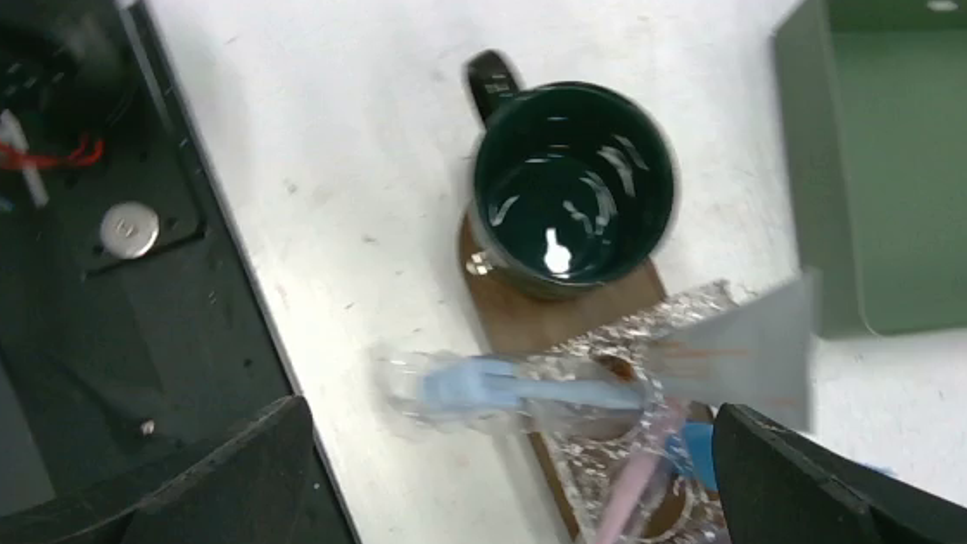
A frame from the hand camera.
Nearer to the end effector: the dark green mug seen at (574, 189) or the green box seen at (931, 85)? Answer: dark green mug
